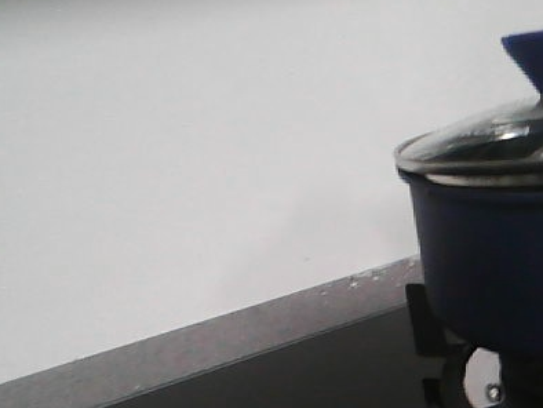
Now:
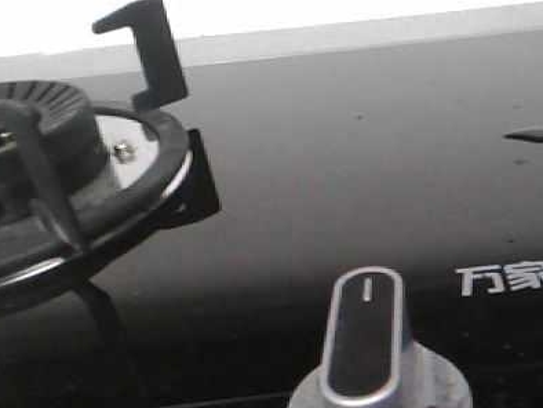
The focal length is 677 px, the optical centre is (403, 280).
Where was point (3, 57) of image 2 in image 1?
out of view
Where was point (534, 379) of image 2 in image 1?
out of view
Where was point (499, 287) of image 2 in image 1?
out of view
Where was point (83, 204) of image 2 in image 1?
out of view
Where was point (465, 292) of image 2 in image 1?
out of view
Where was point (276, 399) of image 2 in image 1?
out of view
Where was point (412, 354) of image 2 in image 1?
out of view
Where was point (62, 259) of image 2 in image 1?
out of view
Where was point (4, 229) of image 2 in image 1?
out of view
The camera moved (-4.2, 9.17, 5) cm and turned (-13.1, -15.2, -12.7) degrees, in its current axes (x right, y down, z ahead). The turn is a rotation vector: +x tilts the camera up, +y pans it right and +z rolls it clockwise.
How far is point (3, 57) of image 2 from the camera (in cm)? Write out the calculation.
Match in image 1: out of view, so can't triangulate
Depth by eye ≈ 51.6 cm
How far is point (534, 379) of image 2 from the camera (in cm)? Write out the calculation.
Match in image 1: out of view, so can't triangulate
Depth by eye ≈ 18.3 cm
